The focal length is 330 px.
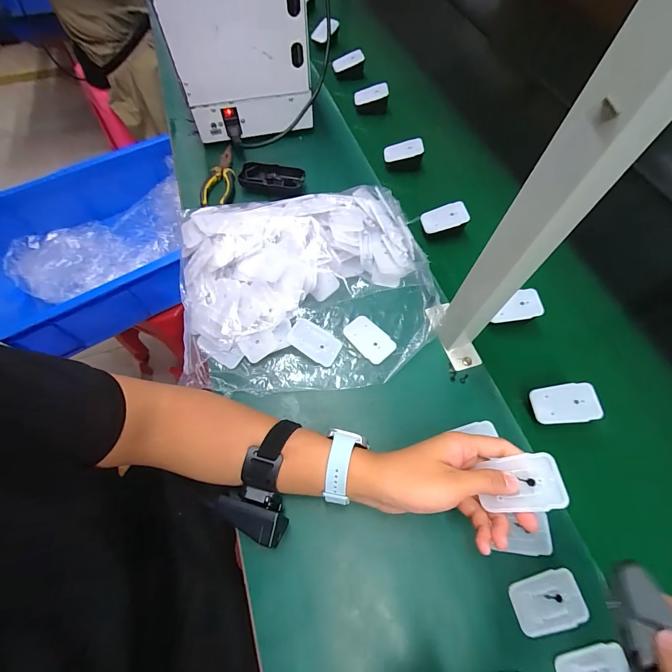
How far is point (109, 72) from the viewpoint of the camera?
45.95 inches

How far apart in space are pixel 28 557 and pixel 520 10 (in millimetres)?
2020

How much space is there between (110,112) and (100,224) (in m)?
0.783

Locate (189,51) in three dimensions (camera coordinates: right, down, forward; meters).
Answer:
(-0.235, -0.458, 0.532)

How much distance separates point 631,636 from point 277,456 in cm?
28.4

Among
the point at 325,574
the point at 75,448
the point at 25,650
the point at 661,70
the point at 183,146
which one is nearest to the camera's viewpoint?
the point at 661,70

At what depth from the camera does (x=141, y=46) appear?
1.079m

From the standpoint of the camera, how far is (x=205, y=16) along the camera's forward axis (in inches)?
19.05

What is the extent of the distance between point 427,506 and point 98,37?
5.345 feet

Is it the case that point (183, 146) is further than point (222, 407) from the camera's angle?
Yes

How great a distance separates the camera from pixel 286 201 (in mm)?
511

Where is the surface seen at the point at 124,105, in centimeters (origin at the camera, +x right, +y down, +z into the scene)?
(-80.2, -87.4, 125.1)

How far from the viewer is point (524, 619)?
0.317 metres

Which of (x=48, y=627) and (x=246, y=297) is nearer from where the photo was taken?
(x=48, y=627)

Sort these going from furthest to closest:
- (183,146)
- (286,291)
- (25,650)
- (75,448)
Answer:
(183,146), (286,291), (75,448), (25,650)

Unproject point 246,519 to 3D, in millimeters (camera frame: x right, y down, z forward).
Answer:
(-85, 175, 315)

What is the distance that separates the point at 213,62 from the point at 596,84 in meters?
0.588

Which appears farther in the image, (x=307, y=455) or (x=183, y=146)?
(x=183, y=146)

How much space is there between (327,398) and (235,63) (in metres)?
0.567

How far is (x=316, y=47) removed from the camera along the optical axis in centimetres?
83.6

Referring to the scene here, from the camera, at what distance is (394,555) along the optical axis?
345 millimetres

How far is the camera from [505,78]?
155.8cm

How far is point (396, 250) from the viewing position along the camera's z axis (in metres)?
0.502
